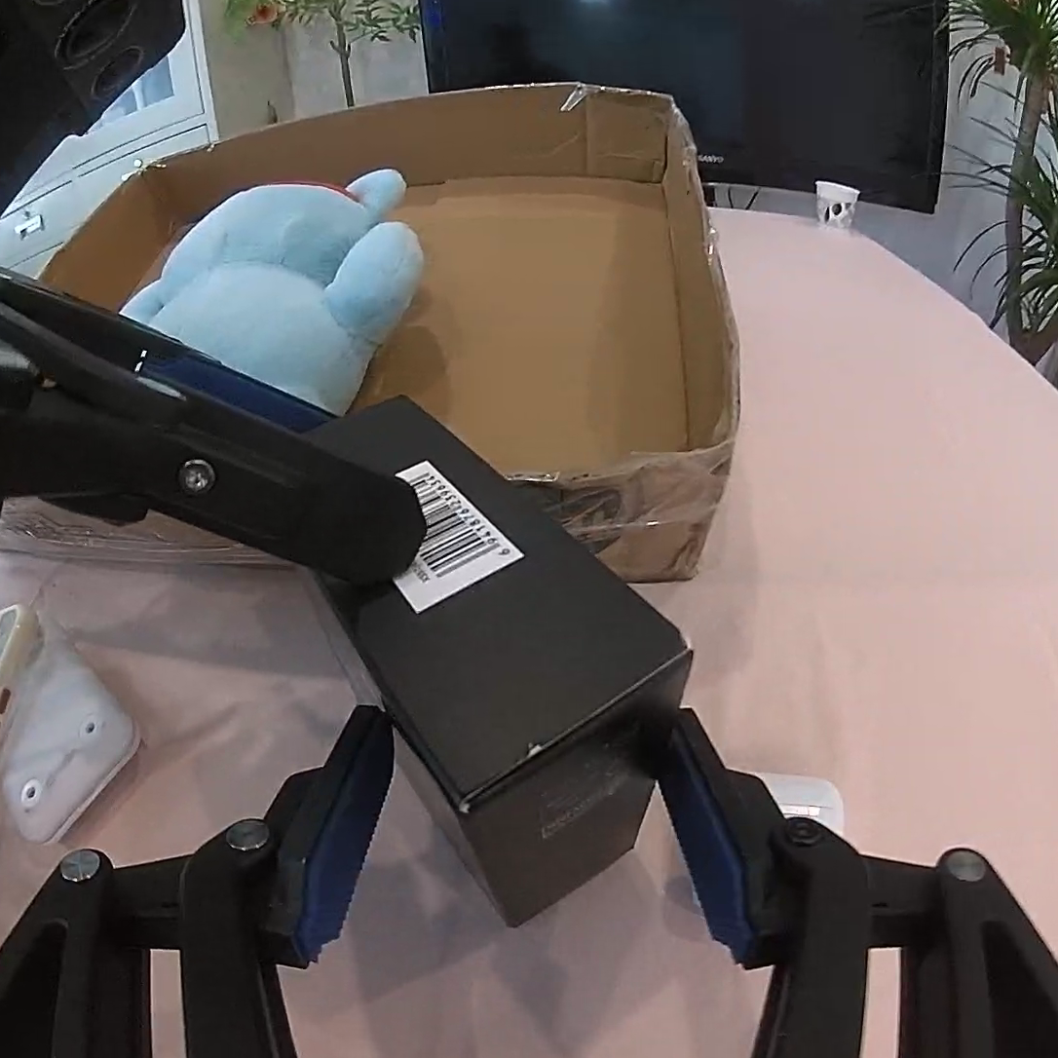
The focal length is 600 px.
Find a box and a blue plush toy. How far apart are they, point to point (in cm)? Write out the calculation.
Box: at (529, 682), depth ≈ 9.8 cm
Blue plush toy: at (290, 282), depth ≈ 24.0 cm
Offset across the image ≈ 17.9 cm
Depth offset = 24.0 − 9.8 = 14.2 cm
Straight-line distance = √(offset across the image² + depth offset²) = √(17.9² + 14.2²) = 22.8 cm
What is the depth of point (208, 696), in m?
0.205
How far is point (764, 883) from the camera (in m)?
0.072
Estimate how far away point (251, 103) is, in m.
0.869
